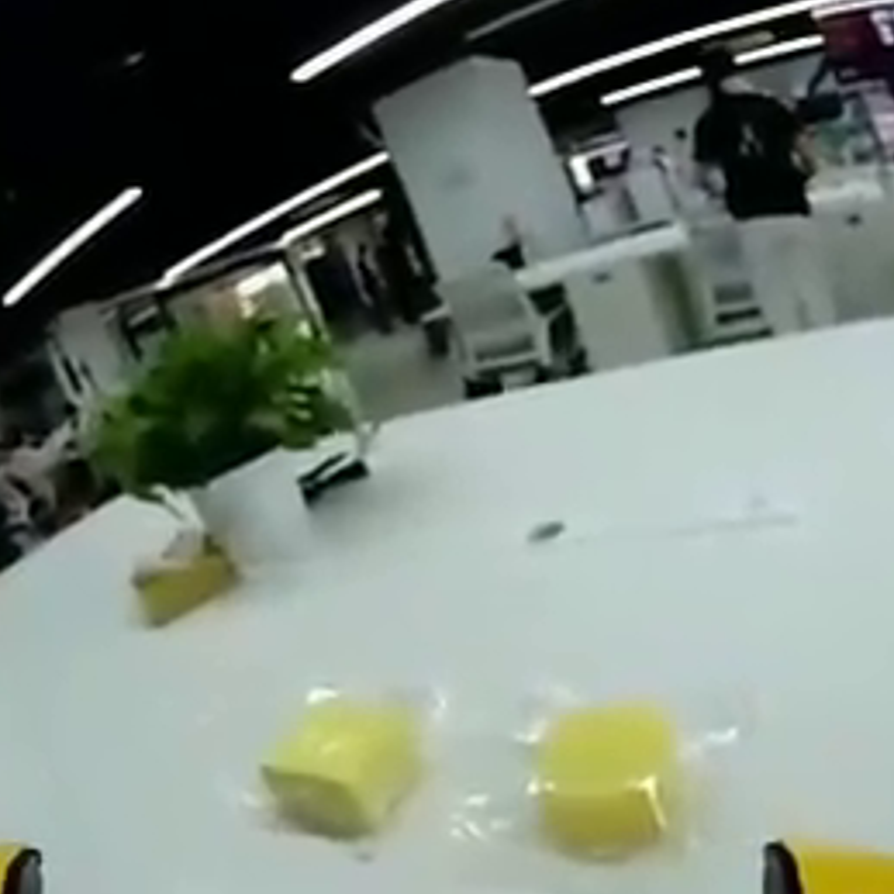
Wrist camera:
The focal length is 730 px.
In the camera's view, which way would the square yellow block seen at (612,771) need to slide to line up with the plant: left or right?
Answer: Left.
Answer true or false: the plant is to the right of the square yellow block seen at (612,771).
Answer: False.
When painting this scene from back to front, would the plant be painted before the square yellow block seen at (612,771)?
Answer: Yes.
Would a depth camera at this viewpoint give the square yellow block seen at (612,771) a lesser depth reading than the plant?
Answer: Yes.
